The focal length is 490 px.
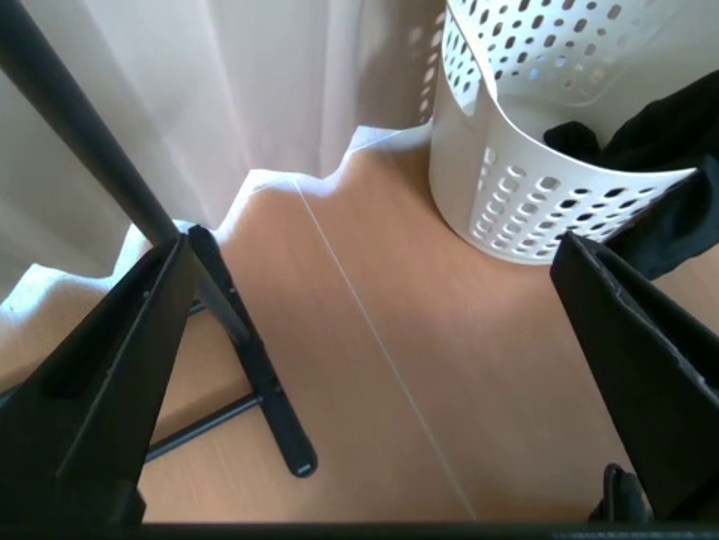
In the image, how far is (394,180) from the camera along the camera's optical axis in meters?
0.850

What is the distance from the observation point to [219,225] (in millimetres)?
763

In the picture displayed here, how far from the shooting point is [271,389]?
2.236 feet

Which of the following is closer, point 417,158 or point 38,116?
point 38,116

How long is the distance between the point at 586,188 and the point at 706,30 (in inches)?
14.01

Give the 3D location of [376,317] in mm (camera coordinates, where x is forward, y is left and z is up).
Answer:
(758, -27, -72)

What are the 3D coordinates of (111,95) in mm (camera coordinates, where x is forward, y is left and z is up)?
(475, 245, 173)

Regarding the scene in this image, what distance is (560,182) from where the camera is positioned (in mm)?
512

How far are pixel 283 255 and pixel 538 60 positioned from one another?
0.523 m

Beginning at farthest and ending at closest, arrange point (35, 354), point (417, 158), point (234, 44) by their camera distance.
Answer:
point (417, 158), point (35, 354), point (234, 44)

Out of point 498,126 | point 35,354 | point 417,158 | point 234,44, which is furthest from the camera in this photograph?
point 417,158

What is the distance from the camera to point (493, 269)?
31.25 inches

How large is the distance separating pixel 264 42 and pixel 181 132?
5.53 inches

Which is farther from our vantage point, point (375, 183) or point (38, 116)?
point (375, 183)

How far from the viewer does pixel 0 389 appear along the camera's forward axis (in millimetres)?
700

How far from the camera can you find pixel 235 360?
0.722 metres

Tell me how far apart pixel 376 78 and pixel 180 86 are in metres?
0.301

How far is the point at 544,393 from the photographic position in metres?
0.724

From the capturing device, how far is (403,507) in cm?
65.9

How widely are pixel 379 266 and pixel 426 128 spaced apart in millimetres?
277

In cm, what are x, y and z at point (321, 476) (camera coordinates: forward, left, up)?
(67.0, 5.2, -28.2)

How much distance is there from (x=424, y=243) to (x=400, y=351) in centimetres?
18.4

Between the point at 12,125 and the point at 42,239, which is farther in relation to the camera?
the point at 42,239
